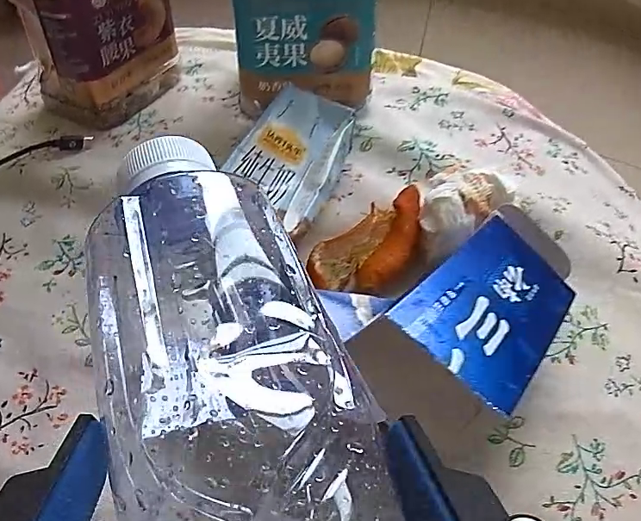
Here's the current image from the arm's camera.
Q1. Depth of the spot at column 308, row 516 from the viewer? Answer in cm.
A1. Depth: 9.8 centimetres.

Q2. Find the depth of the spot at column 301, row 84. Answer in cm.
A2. Estimated at 34.5 centimetres.

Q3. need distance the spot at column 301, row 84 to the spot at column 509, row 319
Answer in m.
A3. Just about 0.222 metres.

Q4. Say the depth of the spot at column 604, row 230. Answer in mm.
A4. Its depth is about 311 millimetres.

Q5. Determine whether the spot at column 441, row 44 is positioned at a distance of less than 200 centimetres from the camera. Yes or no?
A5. yes

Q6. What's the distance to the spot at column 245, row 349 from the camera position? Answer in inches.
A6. 4.7 inches from the camera.

